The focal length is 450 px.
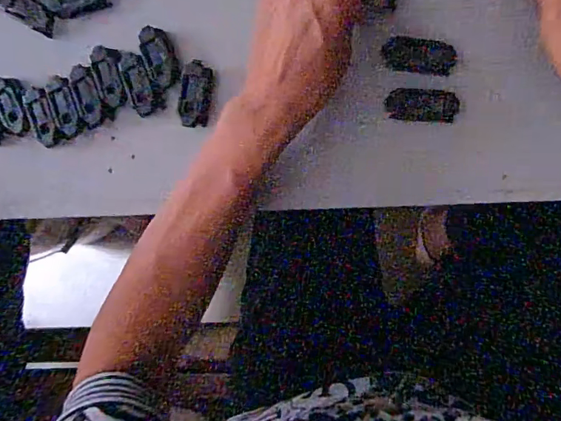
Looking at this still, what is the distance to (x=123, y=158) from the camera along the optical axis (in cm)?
37.6

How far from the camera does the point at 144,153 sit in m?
0.37

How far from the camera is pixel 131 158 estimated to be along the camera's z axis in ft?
1.23

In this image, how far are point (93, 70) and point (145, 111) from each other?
5.5 cm

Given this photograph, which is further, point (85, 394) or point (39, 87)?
point (39, 87)

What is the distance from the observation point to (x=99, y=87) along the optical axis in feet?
1.20

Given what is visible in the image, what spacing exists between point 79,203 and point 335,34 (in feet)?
0.83

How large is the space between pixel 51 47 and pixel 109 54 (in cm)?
5.7

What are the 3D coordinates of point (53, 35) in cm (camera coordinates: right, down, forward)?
(-18.7, -14.9, 37.7)

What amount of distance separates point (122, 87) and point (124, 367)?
20.7 cm

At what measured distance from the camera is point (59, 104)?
1.235ft

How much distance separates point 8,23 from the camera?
0.39m

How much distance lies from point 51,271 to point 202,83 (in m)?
0.67

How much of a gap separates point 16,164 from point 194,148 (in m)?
0.16

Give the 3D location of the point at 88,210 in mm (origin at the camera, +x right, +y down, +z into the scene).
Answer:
(-155, -3, 384)

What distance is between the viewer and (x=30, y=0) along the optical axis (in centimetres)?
38.0

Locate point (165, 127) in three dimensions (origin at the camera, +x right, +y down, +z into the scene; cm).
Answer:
(-9.1, -7.0, 36.4)

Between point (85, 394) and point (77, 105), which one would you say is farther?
point (77, 105)

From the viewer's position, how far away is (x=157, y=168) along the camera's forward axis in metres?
0.37

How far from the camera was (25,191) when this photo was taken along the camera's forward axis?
39.5 cm
